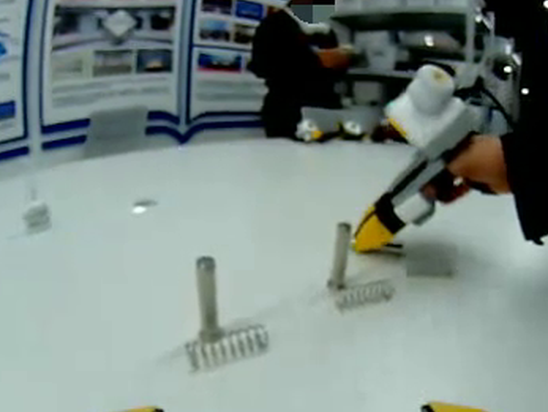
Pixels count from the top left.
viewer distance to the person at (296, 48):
143.6 cm
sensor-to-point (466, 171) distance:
27.5 cm
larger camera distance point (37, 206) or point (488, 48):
point (488, 48)
